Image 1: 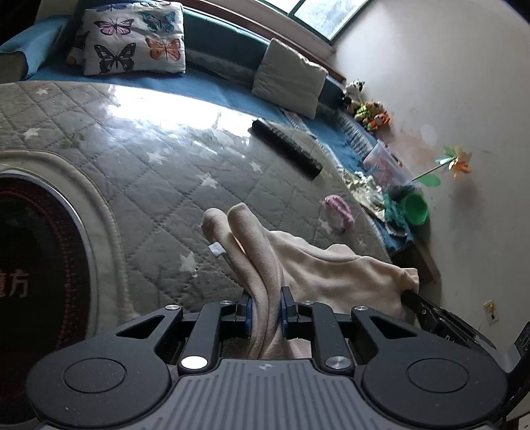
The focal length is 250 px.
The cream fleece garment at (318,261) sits 21.8 centimeters from the camera.
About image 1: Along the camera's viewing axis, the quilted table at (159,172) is 26.3 centimeters out.
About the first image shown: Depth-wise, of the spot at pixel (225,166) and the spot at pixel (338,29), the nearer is the spot at pixel (225,166).
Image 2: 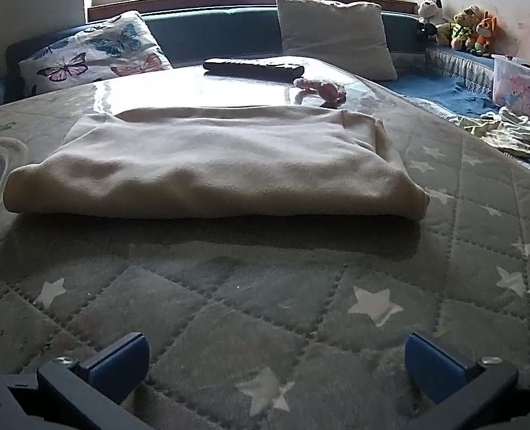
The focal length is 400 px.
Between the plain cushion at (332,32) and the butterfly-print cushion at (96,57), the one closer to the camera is the butterfly-print cushion.
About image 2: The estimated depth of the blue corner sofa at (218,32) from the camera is 181.1 centimeters.
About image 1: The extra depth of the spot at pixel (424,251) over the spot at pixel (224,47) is 21.3 centimeters.
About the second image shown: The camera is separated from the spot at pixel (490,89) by 165.8 centimeters.
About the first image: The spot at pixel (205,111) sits 39.6 centimeters from the camera.
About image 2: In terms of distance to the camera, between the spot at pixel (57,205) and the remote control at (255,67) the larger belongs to the remote control at (255,67).
